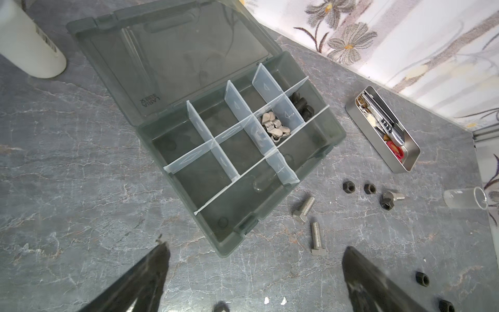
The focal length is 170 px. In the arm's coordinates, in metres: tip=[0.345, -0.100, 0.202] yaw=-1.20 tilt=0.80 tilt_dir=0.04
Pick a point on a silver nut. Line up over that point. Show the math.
Silver nut: at (266, 117)
Spot straight below the gripper: (213, 224)
Error right in the picture ≈ 0.086 m
Error up in the picture ≈ 0.176 m
Picture right, in the arm's axes = (cos(yaw), sin(yaw)) = (cos(-1.20), sin(-1.20)) = (0.362, -0.932)
Picture up, in the arm's axes = (-sin(yaw), cos(yaw)) = (0.932, 0.362)
Move = error right × picture right + error up × picture up = 0.086 × (0.362, -0.932) + 0.176 × (0.932, 0.362) = (0.195, -0.016) m
Target = tip + move = (0.345, -0.100) + (0.195, -0.016) = (0.540, -0.116) m
Distance to move = √(0.195² + (-0.016)²) = 0.196 m
Lined up already (within 0.02 m)? 0.196 ≥ 0.02, so no
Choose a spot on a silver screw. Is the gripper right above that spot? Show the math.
Silver screw: at (317, 250)
Spot straight below the gripper: (213, 224)
Error right in the picture ≈ 0.172 m
Error up in the picture ≈ -0.043 m
Picture right, in the arm's axes = (cos(yaw), sin(yaw)) = (cos(-1.20), sin(-1.20)) = (0.362, -0.932)
Picture up, in the arm's axes = (-sin(yaw), cos(yaw)) = (0.932, 0.362)
Move = error right × picture right + error up × picture up = 0.172 × (0.362, -0.932) + (-0.043) × (0.932, 0.362) = (0.022, -0.176) m
Target = tip + move = (0.345, -0.100) + (0.022, -0.176) = (0.367, -0.276) m
Distance to move = √(0.022² + (-0.176)²) = 0.177 m
Lined up (within 0.02 m)? 0.177 ≥ 0.02, so no
